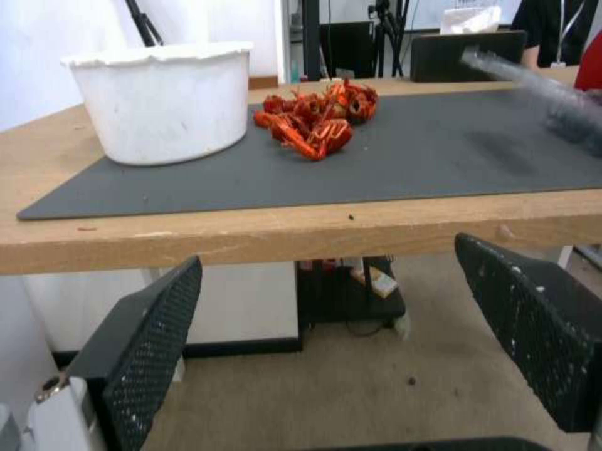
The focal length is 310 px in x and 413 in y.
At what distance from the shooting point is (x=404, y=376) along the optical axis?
1083 millimetres

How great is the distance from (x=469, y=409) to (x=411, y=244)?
0.98m

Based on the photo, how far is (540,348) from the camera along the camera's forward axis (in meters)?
0.08

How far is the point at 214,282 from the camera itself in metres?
1.08

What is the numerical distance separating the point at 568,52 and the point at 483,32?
156.9 cm

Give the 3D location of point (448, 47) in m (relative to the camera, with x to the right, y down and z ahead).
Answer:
(0.335, -0.318, 0.693)

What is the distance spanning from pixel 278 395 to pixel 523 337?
1060 millimetres

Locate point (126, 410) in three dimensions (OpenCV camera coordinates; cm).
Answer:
(-4.0, 3.1, 6.9)

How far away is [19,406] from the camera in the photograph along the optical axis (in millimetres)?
1019

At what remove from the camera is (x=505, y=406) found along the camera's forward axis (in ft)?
3.23

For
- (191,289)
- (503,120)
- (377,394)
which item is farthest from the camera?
(377,394)

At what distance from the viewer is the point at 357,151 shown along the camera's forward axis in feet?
1.17

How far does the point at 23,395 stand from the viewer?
41.25 inches

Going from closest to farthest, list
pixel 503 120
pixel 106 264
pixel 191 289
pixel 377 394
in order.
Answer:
pixel 191 289 → pixel 106 264 → pixel 503 120 → pixel 377 394

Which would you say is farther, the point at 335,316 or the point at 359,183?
the point at 335,316

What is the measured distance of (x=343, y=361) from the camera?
113.9cm

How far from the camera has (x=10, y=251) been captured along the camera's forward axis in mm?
236

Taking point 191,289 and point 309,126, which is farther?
point 309,126

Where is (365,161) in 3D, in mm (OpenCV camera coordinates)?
(68, -56, 329)

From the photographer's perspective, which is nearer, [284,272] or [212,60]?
[212,60]

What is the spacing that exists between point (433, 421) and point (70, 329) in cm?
135.7

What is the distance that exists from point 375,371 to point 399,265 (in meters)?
0.57
